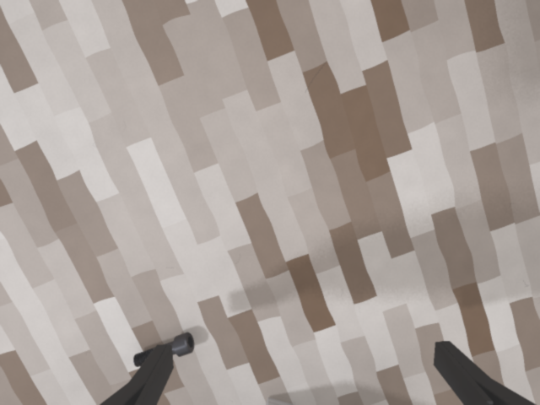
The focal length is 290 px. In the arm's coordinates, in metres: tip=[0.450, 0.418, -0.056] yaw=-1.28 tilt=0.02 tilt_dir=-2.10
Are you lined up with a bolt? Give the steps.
Bolt: pixel (179, 348)
Going straight down, the gripper lands at: (295, 312)
Gap right in the picture: about -0.053 m
Gap up in the picture: about -0.011 m
Picture right, in the arm's axes = (cos(yaw), sin(yaw)) = (cos(-1.28), sin(-1.28)) = (0.287, -0.958)
Picture up, in the arm's axes = (-sin(yaw), cos(yaw)) = (0.958, 0.287)
Move = gap right * picture right + gap up * picture up = -0.053 * (0.287, -0.958) + (-0.011) * (0.958, 0.287) = (-0.026, 0.048) m
New position = tip + move = (0.450, 0.418) + (-0.026, 0.048) = (0.424, 0.466) m
Length of the move = sqrt((-0.026)^2 + 0.048^2) = 0.055 m
Lined up (within 0.02 m)? 0.055 >= 0.02, so no
